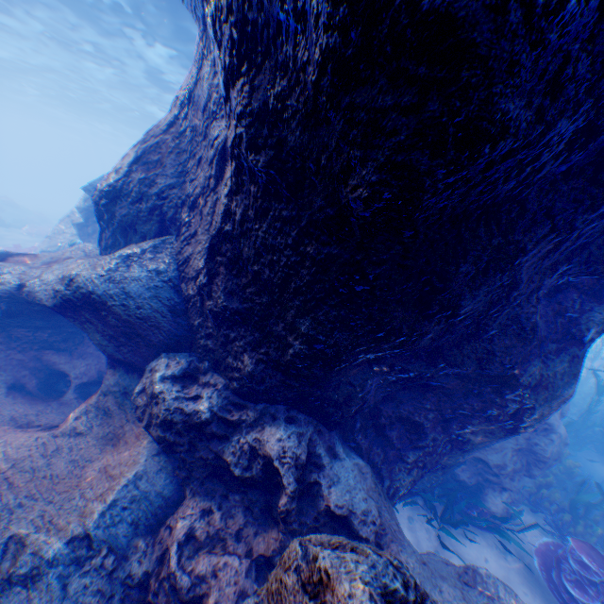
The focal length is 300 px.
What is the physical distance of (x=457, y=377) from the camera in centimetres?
397

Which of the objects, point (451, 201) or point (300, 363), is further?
point (300, 363)

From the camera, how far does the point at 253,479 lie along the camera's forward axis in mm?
3539

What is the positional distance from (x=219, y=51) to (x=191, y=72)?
3505 millimetres

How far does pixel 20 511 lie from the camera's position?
3512 mm

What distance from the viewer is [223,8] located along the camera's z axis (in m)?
1.96

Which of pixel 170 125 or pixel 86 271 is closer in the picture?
pixel 86 271

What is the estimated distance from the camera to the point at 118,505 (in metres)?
3.60

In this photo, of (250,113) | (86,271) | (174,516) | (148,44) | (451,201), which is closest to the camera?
(451,201)

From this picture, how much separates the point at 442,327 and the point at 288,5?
2.77m

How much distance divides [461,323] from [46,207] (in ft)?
186

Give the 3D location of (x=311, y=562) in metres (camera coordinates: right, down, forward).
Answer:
(0.06, 1.56, 1.81)

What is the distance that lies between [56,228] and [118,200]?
42.3 ft

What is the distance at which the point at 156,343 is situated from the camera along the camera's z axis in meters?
4.58

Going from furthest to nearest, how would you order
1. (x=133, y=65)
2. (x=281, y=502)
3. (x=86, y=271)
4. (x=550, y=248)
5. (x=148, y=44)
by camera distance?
(x=133, y=65) → (x=148, y=44) → (x=86, y=271) → (x=281, y=502) → (x=550, y=248)

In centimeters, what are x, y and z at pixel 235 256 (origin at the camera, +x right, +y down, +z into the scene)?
(-71, -49, 321)

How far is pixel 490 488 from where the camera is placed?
21.6 ft

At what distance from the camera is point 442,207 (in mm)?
1864

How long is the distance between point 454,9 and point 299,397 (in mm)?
3553

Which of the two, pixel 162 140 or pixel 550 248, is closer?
pixel 550 248

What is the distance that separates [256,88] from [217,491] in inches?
171

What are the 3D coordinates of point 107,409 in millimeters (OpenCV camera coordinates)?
(-3234, 1778, 5012)

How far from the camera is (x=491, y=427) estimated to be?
4457 millimetres
